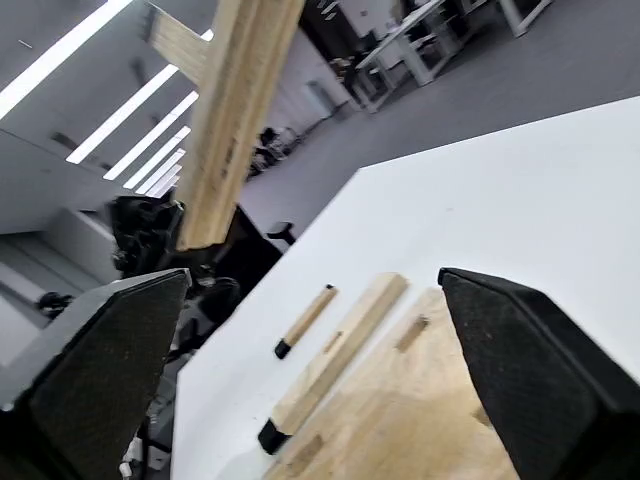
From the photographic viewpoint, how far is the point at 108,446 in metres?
0.061

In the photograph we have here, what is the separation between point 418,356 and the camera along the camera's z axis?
0.806 ft

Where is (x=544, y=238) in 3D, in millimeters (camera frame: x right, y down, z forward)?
(206, -18, 275)

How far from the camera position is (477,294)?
7.7 centimetres

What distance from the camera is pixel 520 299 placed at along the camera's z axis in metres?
0.065

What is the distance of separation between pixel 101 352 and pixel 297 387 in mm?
298

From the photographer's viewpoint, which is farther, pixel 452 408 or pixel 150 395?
pixel 452 408

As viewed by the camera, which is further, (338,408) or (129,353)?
(338,408)

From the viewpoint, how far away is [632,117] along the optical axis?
294 millimetres

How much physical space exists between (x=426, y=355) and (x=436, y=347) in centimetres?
1.0

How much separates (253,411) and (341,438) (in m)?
0.207

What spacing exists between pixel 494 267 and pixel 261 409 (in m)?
0.327

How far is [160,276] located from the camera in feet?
0.278

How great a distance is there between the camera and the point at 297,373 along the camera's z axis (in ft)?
1.293

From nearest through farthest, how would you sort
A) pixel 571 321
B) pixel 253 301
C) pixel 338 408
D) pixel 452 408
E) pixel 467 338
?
pixel 571 321
pixel 467 338
pixel 452 408
pixel 338 408
pixel 253 301

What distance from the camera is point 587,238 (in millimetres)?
246

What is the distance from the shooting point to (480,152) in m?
0.449

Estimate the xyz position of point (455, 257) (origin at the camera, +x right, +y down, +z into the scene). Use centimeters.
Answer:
(15.3, -0.2, 33.6)

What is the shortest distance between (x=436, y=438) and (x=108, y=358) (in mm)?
202

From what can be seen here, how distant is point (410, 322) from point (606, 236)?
0.165 metres

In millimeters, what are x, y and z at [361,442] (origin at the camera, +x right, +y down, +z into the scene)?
(34, 138, 229)

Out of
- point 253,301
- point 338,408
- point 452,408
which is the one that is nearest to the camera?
point 452,408

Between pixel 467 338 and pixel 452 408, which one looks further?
pixel 452 408
